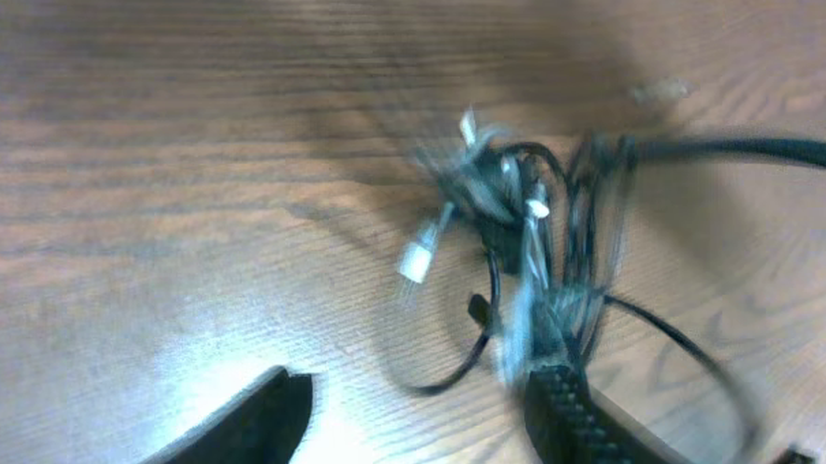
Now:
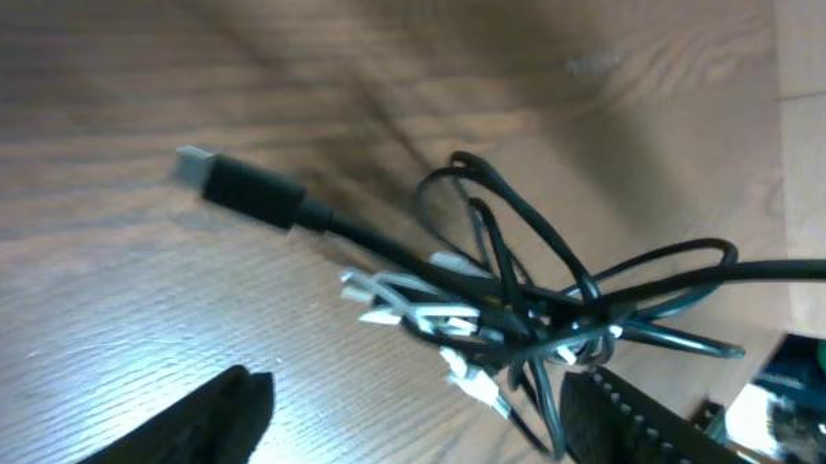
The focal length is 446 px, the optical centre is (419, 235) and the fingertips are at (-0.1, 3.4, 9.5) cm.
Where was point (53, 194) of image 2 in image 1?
[210, 183]
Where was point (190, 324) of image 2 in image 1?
[292, 292]
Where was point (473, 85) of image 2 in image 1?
[531, 109]
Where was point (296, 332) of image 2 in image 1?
[374, 310]
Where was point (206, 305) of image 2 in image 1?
[306, 278]
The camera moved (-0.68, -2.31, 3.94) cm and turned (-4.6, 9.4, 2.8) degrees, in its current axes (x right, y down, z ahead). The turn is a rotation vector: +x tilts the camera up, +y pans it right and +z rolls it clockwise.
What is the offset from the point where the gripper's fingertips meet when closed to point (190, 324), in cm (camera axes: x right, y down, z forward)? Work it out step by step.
In image 1: (292, 292)
Lens distortion: small
With the camera's turn undone = (292, 292) rotated by (4.6, -9.4, -2.8) degrees = (212, 267)
Disparity in y = 267 − 324 = -57 px
Pixels from centre = 267 − 235 = 32 px
Depth = (focal length × move down − pixels from centre × move ahead) / disparity = (446 × (-2.31) − 32 × 3.94) / (-57) = (-1030.26 − 126.08) / (-57) = -1156.34 / (-57) = 20.3 cm
Right of the camera = (x − centre x) × depth / focal length = (190 − 419) × 20.3 / 446 = -10.4 cm
Down from the camera = (y − centre y) × depth / focal length = (324 − 235) × 20.3 / 446 = 4.1 cm
From the fingertips = (right, down, depth) − fingertips = (-10.4, 4.1, 20.3) − (-0.1, 3.4, 9.5) = (-10.3, 0.7, 10.8) cm
Between the fingers? no
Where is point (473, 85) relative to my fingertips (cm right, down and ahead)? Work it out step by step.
In image 1: (531, 109)
Lens distortion: small, but the parallax is too slight for a reliable depth
Estimated depth ≈ 29.8 cm
Right of the camera = (x − centre x) × depth / focal length = (473 − 419) × 29.8 / 446 = 3.6 cm
Down from the camera = (y − centre y) × depth / focal length = (85 − 235) × 29.8 / 446 = -10.0 cm
From the fingertips = (right, down, depth) − fingertips = (3.6, -10.0, 29.8) − (-0.1, 3.4, 9.5) = (3.7, -13.4, 20.3) cm
Between the fingers? no
